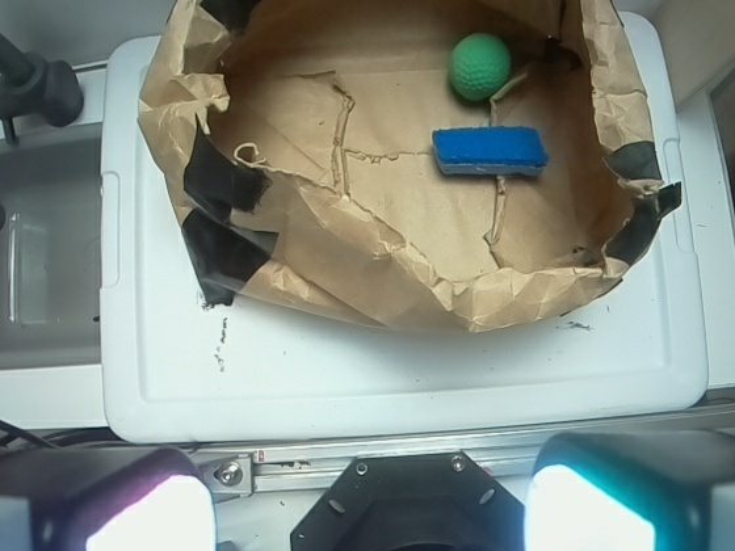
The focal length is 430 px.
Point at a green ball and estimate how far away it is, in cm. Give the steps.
Pixel: (479, 66)
Edges: (454, 90), (502, 42)
Apparent span = √((502 - 454)² + (90 - 42)²) = 68 px
Actual span ≈ 4.6 cm
Distance = focal length × actual span / apparent span = 430 × 4.6 / 68 = 29.1 cm
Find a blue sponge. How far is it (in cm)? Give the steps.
Pixel: (490, 151)
Edges: (435, 150), (545, 150)
Apparent span = 545 - 435 = 110 px
Actual span ≈ 7.5 cm
Distance = focal length × actual span / apparent span = 430 × 7.5 / 110 = 29.3 cm
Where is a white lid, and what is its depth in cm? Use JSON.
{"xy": [391, 367], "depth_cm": 29.6}
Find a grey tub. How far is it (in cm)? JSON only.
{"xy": [24, 249], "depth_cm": 31.1}
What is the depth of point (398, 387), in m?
0.295
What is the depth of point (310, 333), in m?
0.298
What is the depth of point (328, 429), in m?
0.292
